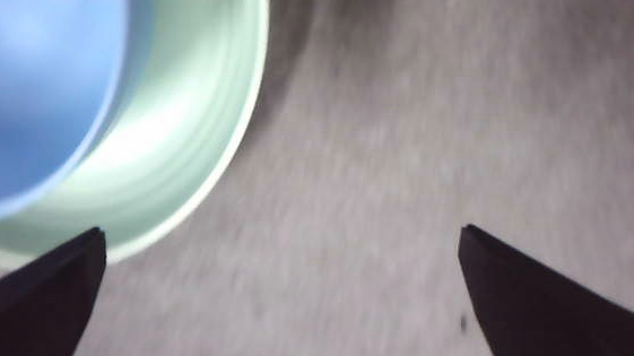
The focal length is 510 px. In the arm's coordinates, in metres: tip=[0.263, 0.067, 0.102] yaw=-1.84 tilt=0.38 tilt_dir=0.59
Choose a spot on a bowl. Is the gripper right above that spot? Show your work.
Bowl: at (1, 43)
Spot straight below the gripper: (340, 173)
Offset right in the picture ≈ -0.143 m
Offset up in the picture ≈ 0.048 m
Picture right, in the arm's axes = (cos(yaw), sin(yaw)) = (cos(-1.84), sin(-1.84)) = (-0.266, -0.964)
Picture up, in the arm's axes = (-sin(yaw), cos(yaw)) = (0.964, -0.266)
Move = offset right × picture right + offset up × picture up = -0.143 × (-0.266, -0.964) + 0.048 × (0.964, -0.266) = (0.084, 0.125) m
Goal = tip + move = (0.263, 0.067) + (0.084, 0.125) = (0.347, 0.192) m
Distance to move = √(0.084² + 0.125²) = 0.151 m
Lined up (within 0.02 m)? 0.151 ≥ 0.02, so no
